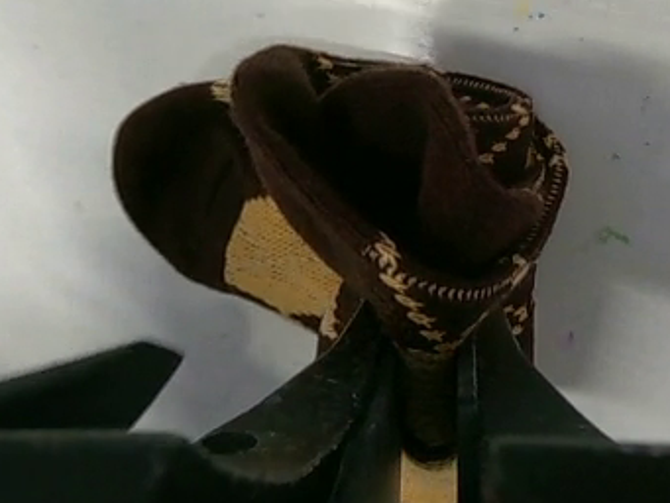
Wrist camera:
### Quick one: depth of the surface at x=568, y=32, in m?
0.139

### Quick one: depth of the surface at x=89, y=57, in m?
0.219

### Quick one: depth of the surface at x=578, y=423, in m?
0.079

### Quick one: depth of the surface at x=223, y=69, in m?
0.194

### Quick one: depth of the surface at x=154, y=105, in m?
0.186

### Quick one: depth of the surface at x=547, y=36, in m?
0.142

